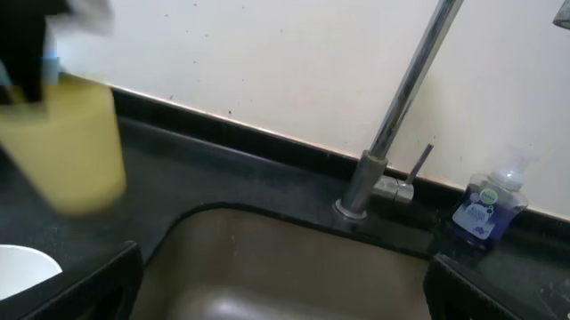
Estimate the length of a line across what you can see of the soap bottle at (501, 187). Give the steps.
True size ≈ 16.1 cm
Opposite edges: (461, 237), (527, 157)
Apparent size = √((527 - 461)² + (237 - 157)²) = 104 px
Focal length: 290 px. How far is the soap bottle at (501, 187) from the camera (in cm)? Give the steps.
Depth = focal length · true size / apparent size = 290 · 16.1 / 104 = 44.9 cm
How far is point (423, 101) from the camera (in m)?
0.494
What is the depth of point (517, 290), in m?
0.411
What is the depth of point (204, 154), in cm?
48.2
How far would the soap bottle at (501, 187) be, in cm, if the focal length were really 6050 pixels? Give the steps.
Depth = focal length · true size / apparent size = 6050 · 16.1 / 104 = 936.6 cm
